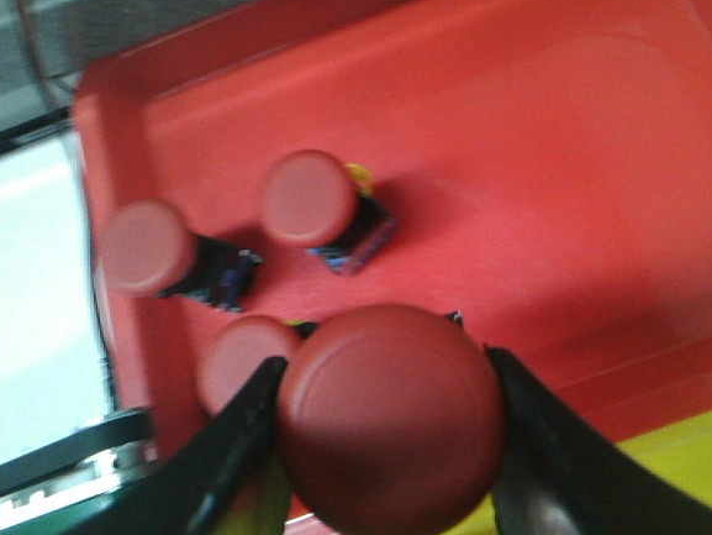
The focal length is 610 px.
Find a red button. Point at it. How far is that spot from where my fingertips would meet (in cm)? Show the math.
Where the fingertips would meet: at (396, 401), depth ≈ 11.7 cm
Red button: at (391, 418), depth ≈ 8.6 cm
Ahead = object depth − fingertip depth = 8.6 − 11.7 = -3.1 cm
Right of the fingertips ≈ -0.1 cm
Down from the fingertips ≈ -0.6 cm
Straight-line distance = √(ahead² + right² + down²) = √((-3.1)² + (-0.1)² + (-0.6)²) = 3.2 cm
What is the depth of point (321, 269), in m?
0.30
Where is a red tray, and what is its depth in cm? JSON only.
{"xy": [562, 117], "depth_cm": 29.7}
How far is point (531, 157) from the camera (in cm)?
29.5
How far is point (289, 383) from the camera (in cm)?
9.1
